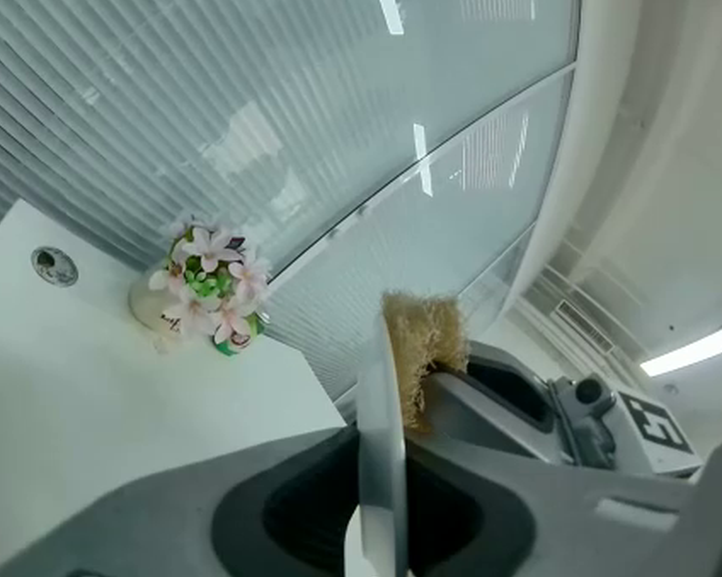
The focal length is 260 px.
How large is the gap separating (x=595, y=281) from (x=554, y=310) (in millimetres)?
672

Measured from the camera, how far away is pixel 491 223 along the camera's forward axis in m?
1.193

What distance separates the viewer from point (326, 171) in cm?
53.3

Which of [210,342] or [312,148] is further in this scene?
[312,148]

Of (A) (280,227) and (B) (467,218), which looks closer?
(A) (280,227)

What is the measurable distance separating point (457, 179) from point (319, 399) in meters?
0.820

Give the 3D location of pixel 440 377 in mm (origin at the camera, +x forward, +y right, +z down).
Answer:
(112, 37, 41)

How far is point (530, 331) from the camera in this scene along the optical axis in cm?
334.4

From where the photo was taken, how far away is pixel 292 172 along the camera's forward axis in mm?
492

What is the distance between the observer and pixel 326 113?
446 mm

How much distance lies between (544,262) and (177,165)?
3.534 metres

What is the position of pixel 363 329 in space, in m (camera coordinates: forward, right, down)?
(1.109, 0.011, 0.178)

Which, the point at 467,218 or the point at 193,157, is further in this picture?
the point at 467,218

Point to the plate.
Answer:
(380, 470)

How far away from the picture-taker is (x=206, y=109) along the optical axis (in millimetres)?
329

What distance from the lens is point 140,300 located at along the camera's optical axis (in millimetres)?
300

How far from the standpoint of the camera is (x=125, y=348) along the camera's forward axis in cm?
24.9

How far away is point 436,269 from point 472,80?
0.766m
